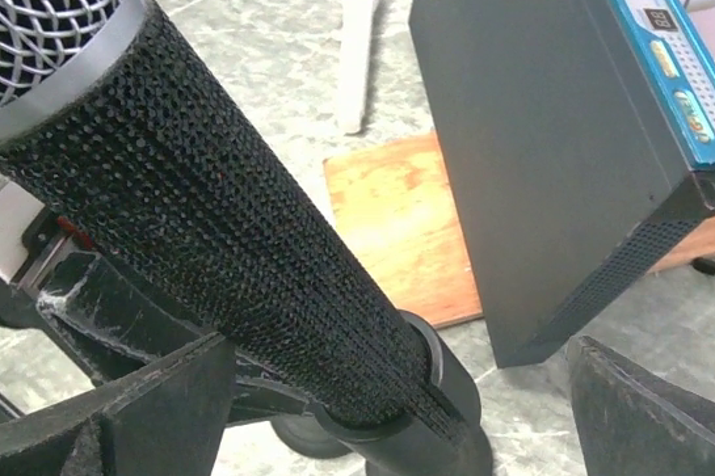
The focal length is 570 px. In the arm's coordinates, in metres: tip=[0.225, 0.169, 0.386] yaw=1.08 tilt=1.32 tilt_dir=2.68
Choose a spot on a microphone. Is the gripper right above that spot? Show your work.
Microphone: at (17, 51)
Going straight down, the gripper lands at: (404, 360)
Error right in the image ≈ -0.040 m
Error up in the image ≈ 0.011 m
Image right, in the arm's axes = (cos(yaw), sin(yaw)) = (cos(1.08), sin(1.08)) = (0.471, 0.882)
Image up, in the arm's axes = (-sin(yaw), cos(yaw)) = (-0.882, 0.471)
Move = error right × image right + error up × image up = -0.040 × (0.471, 0.882) + 0.011 × (-0.882, 0.471) = (-0.029, -0.030) m
Goal = tip + move = (0.225, 0.169) + (-0.029, -0.030) = (0.196, 0.139) m
Distance to move = √((-0.029)² + (-0.030)²) = 0.042 m
Lined up (within 0.02 m)? 0.042 ≥ 0.02, so no
